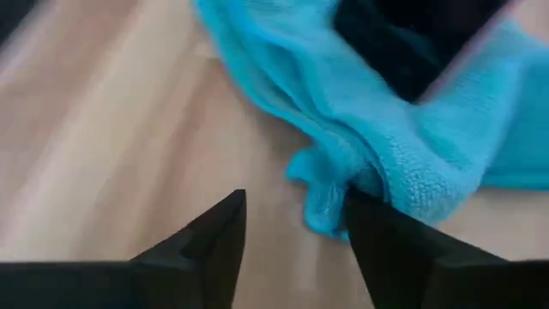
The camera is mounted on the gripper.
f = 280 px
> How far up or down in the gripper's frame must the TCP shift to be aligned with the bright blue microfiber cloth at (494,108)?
3.4cm up
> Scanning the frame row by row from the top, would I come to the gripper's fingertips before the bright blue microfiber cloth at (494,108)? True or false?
false
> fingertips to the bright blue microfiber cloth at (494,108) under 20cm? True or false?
true
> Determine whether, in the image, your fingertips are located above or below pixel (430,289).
above
